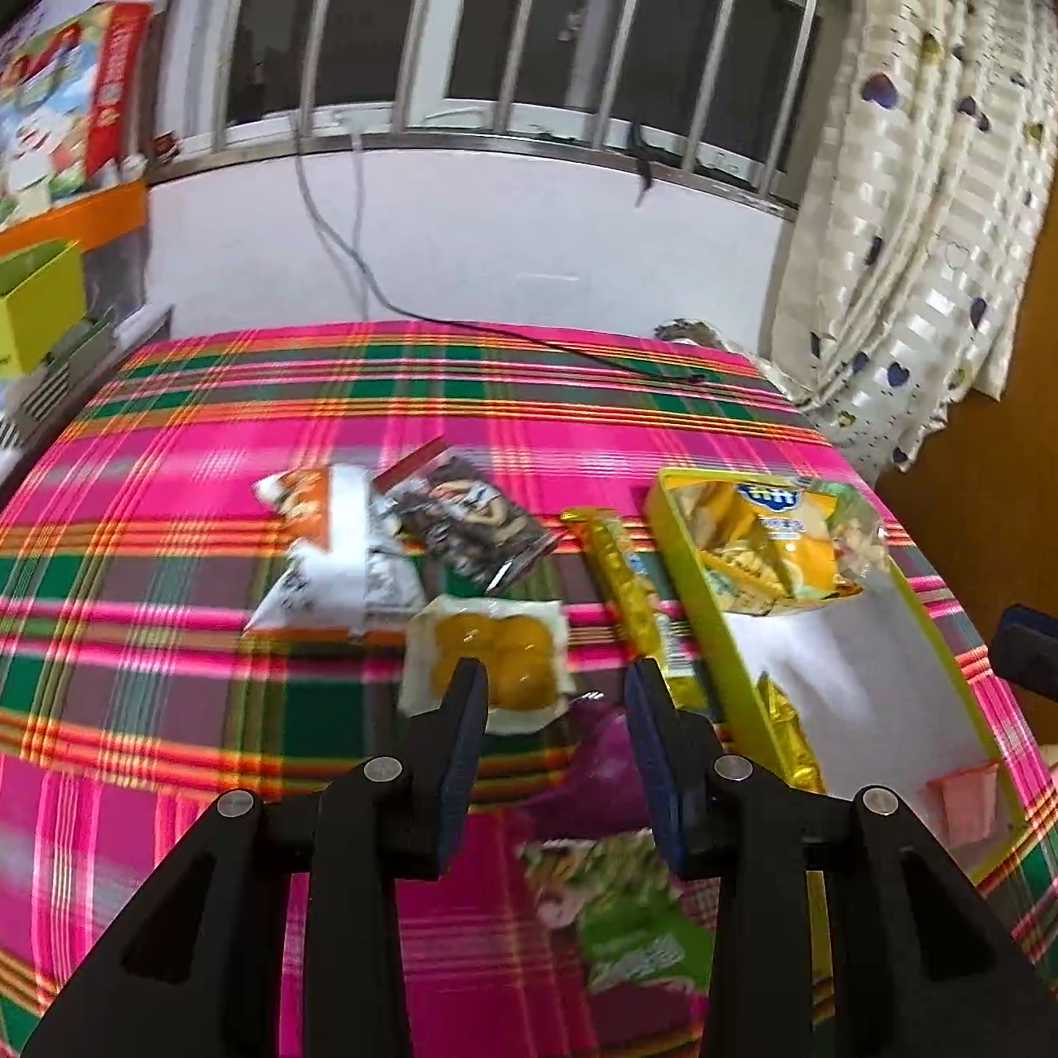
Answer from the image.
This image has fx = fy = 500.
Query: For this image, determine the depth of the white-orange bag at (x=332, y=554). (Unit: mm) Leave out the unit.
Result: 198
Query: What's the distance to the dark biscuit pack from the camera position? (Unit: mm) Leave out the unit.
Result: 239
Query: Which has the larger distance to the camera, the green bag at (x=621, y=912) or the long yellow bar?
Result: long yellow bar
